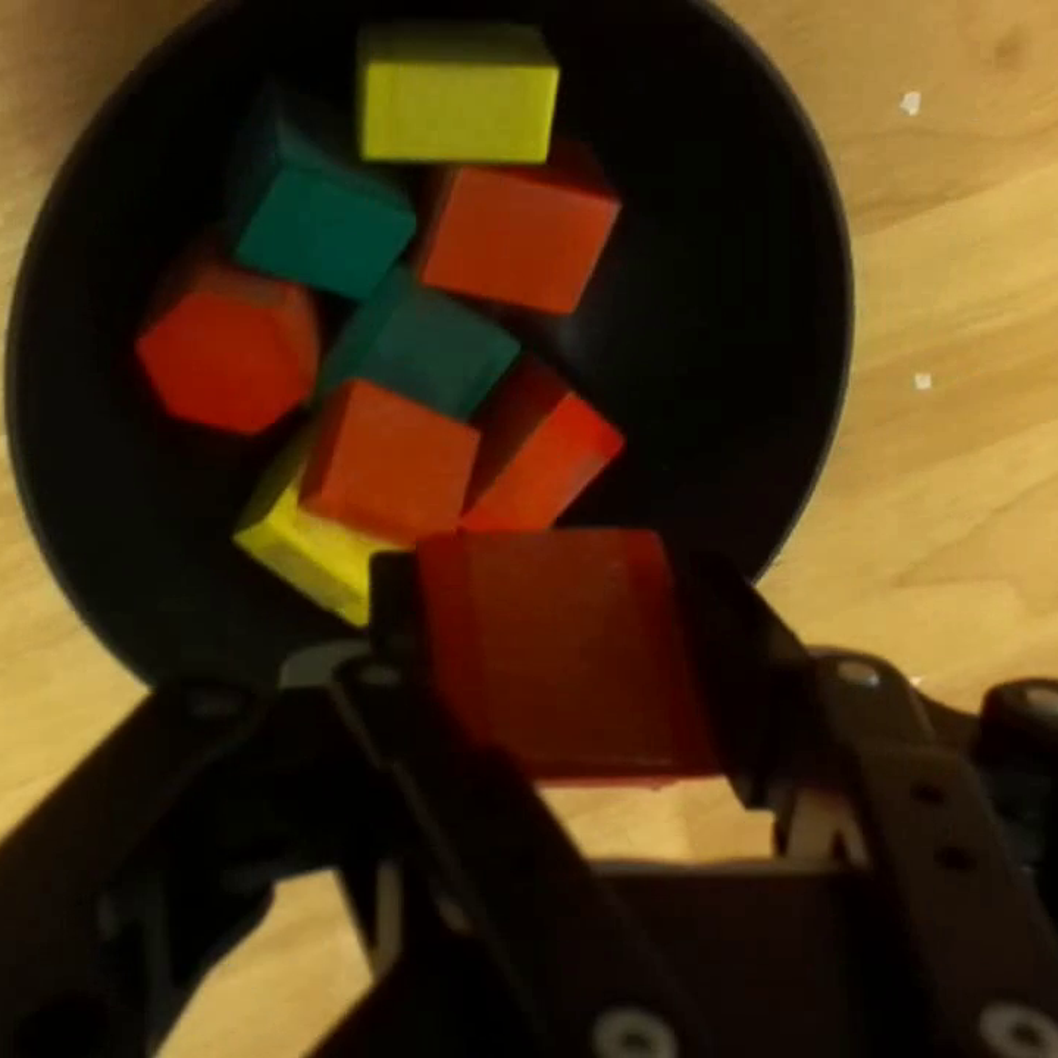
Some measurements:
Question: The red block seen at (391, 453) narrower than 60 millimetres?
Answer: Yes

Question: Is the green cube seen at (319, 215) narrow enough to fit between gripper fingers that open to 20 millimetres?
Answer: No

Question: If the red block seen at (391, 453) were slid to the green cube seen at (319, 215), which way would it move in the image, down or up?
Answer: Up

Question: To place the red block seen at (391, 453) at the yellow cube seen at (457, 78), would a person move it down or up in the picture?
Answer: Up

